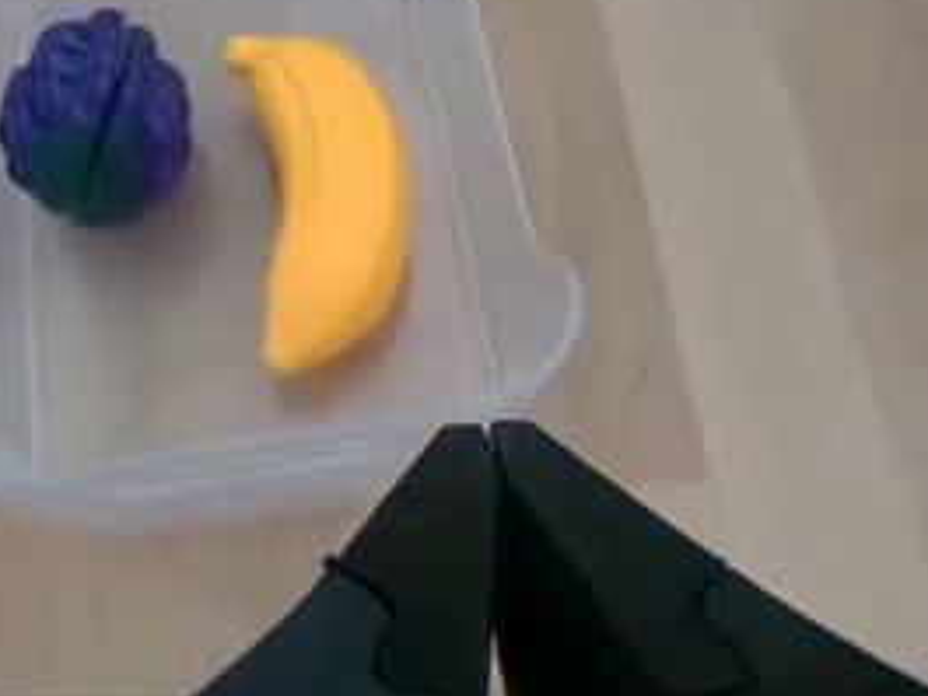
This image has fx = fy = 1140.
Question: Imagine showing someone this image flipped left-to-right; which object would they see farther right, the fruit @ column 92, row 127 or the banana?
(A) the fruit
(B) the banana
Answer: A

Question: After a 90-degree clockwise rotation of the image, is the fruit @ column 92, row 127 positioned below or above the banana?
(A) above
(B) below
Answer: A

